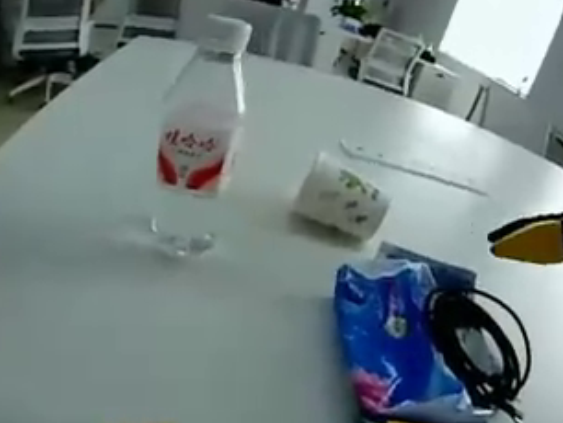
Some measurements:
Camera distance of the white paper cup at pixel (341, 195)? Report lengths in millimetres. The camera is 338 millimetres from the white paper cup at pixel (341, 195).
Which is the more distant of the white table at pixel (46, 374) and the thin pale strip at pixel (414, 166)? That would be the thin pale strip.
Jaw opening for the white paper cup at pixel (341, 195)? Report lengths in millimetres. Looks like 56 millimetres.
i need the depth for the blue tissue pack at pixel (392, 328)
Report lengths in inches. Somewhere near 10.6 inches.
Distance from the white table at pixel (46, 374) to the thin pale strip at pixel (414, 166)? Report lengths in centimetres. approx 58.3 centimetres
